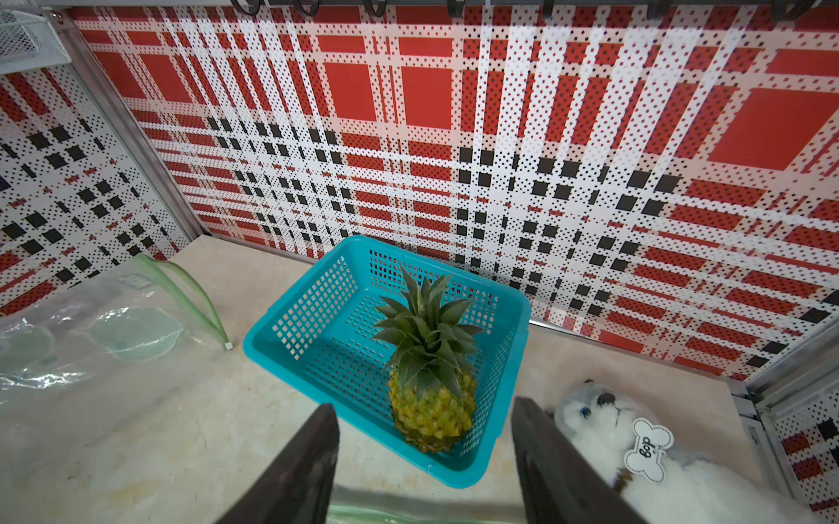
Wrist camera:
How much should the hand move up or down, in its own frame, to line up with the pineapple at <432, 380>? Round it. down by 0.15 meters
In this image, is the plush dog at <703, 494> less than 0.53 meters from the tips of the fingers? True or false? true
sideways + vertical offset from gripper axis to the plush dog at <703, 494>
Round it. right by 0.26 meters and down by 0.22 meters
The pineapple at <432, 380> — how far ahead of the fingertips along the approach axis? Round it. approximately 0.15 meters
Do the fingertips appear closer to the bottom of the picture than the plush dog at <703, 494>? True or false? false
